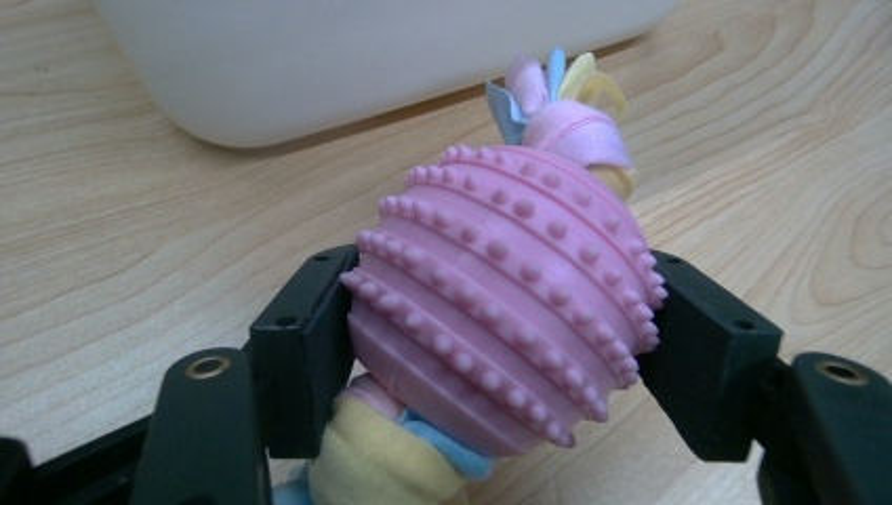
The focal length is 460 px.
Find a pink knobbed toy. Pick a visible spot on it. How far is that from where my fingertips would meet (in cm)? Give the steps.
Where the fingertips would meet: pixel (485, 283), depth ≈ 11.4 cm
Pink knobbed toy: pixel (503, 283), depth ≈ 6.9 cm
Forward = object depth − fingertip depth = 6.9 − 11.4 = -4.5 cm
Right of the fingertips ≈ -0.1 cm
Down from the fingertips ≈ -0.3 cm
Total distance = √(forward² + right² + down²) = √((-4.5)² + (-0.1)² + (-0.3)²) = 4.5 cm
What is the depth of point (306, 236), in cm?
15.2
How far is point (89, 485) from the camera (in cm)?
6.1
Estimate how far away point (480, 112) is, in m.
0.193
